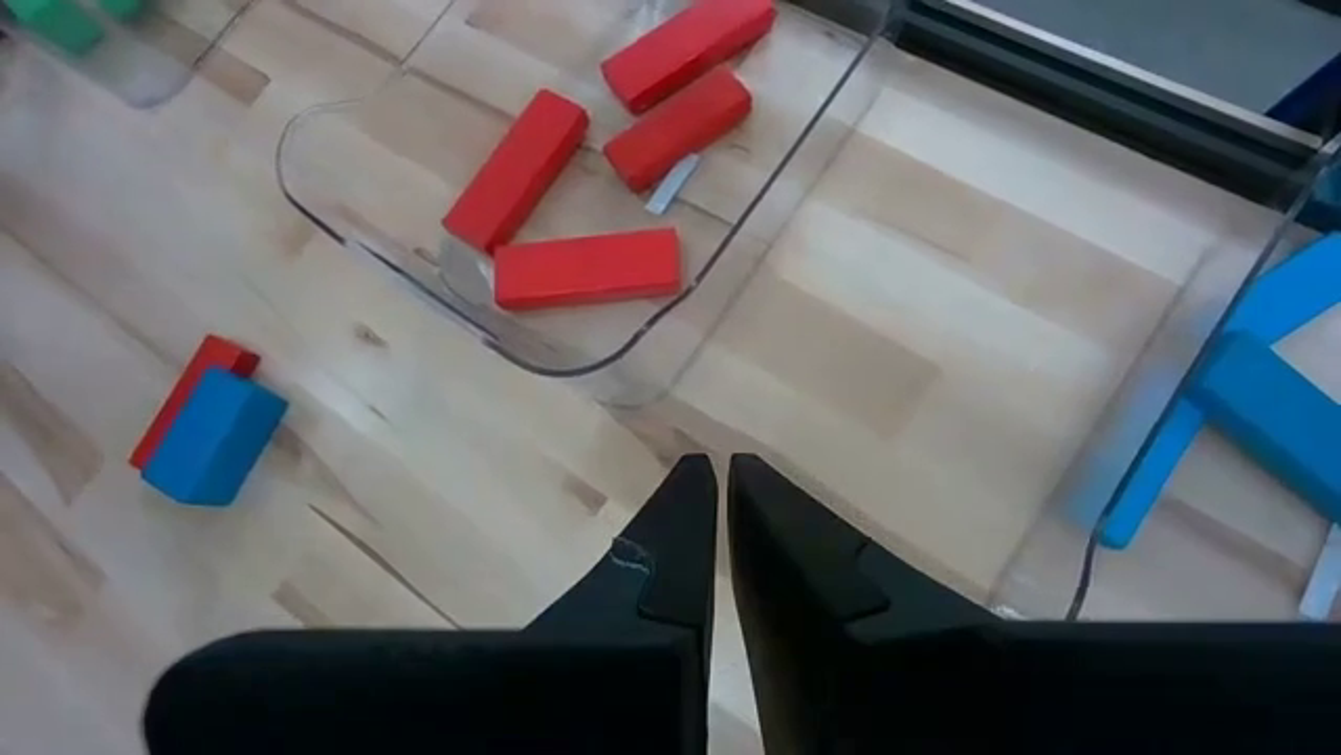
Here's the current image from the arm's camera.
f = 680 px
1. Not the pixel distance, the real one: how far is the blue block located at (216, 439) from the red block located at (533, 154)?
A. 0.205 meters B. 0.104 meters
A. 0.205 meters
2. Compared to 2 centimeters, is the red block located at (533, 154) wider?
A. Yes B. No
A. Yes
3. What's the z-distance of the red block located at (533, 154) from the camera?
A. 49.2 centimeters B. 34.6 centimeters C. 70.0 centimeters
B. 34.6 centimeters
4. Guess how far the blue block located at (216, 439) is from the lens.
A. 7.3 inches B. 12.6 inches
B. 12.6 inches
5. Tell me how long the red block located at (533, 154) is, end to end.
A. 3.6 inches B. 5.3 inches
A. 3.6 inches
